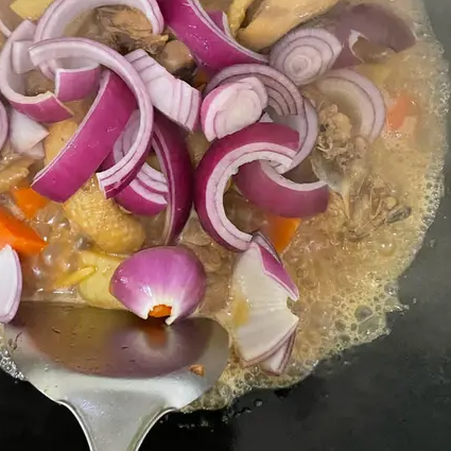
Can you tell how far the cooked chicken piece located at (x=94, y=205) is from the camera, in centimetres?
Approx. 43.2 centimetres
